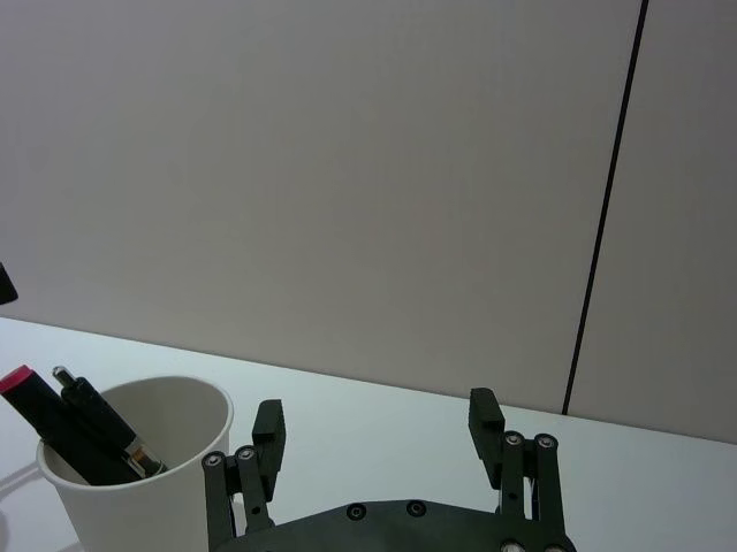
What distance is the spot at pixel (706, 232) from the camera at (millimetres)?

331 mm

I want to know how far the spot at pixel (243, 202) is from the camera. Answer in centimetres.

45.7 cm

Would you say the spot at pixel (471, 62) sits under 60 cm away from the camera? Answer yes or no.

yes

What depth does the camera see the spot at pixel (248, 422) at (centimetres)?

43.6 cm

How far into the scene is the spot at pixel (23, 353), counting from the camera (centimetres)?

54.3 cm

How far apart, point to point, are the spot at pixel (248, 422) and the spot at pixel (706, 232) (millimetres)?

417 mm

